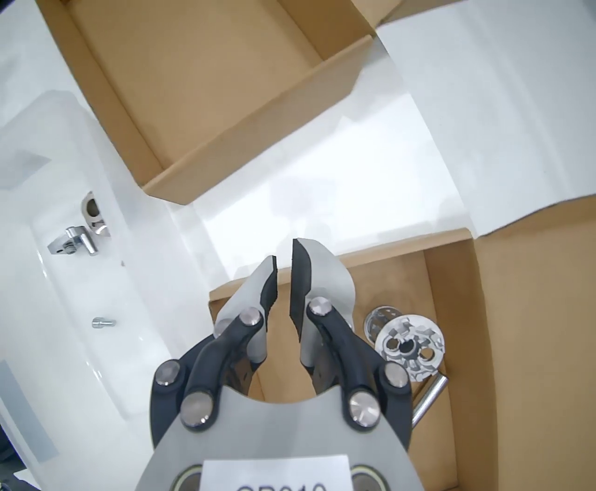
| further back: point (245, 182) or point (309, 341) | point (245, 182) |
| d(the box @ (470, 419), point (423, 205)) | 221 mm |
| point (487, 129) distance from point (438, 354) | 239 mm |
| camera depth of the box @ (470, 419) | 205 mm |
